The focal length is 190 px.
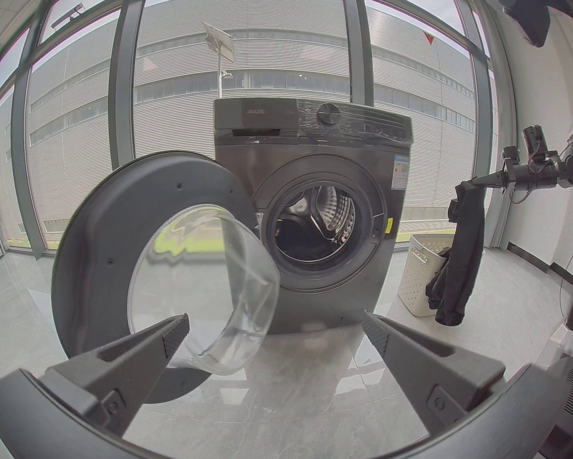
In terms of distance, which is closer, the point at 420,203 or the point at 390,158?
the point at 390,158

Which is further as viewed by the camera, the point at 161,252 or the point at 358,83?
the point at 358,83

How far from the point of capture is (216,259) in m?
0.313

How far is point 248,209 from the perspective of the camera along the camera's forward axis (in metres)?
0.419

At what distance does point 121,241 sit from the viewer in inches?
6.03

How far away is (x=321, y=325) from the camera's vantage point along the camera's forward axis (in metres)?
0.722

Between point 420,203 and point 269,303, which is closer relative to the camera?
point 269,303

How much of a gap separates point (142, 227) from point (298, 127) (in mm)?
409

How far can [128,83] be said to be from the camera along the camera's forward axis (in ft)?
2.303

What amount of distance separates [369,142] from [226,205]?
42.4 centimetres

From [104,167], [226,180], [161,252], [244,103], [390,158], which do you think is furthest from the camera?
[104,167]

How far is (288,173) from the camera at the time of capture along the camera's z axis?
483mm

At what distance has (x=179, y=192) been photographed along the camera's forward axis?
0.741 ft

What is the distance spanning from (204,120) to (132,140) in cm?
50.7

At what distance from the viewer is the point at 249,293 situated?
38.4cm

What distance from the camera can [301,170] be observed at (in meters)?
0.486

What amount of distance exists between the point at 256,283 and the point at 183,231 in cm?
20.2

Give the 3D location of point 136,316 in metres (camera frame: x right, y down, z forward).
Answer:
(-0.182, 0.110, 0.172)

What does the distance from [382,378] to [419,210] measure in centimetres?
135.5

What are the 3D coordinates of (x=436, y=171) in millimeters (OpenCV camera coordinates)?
(1273, -474, 1279)

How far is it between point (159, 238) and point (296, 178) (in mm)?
379

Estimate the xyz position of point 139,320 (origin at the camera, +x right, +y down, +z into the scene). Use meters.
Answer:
(-0.181, 0.117, 0.176)

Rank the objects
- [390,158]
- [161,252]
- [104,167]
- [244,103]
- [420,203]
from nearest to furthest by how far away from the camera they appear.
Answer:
1. [161,252]
2. [244,103]
3. [390,158]
4. [104,167]
5. [420,203]
